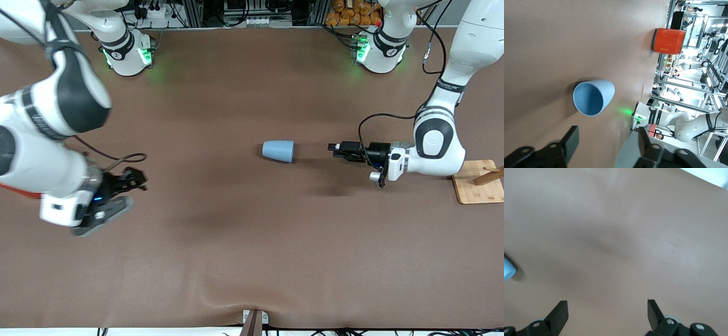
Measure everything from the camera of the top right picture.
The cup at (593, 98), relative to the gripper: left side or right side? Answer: left
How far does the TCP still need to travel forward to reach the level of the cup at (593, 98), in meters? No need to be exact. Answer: 0.20
